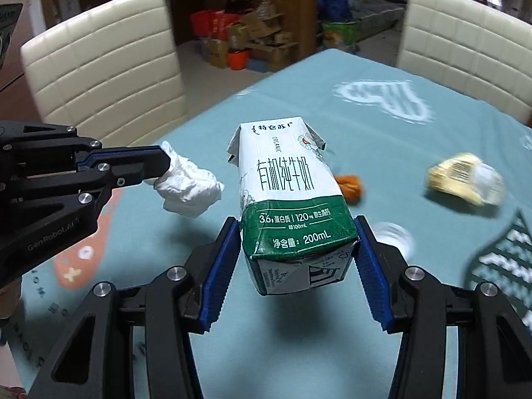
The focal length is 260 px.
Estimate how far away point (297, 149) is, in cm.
14.4
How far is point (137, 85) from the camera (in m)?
0.558
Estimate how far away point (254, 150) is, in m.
0.142
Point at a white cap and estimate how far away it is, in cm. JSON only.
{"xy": [392, 235], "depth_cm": 21.6}
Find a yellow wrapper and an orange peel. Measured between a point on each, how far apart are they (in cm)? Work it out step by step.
Yellow wrapper: at (462, 180), depth ~ 23.2 cm
Orange peel: at (349, 186), depth ~ 24.5 cm
Gap in the image plane ~ 12.1 cm
Depth gap = 24.5 - 23.2 = 1.3 cm
Total distance = sqrt(gap in the image plane**2 + depth gap**2) = sqrt(12.1**2 + 1.3**2) = 12.2 cm
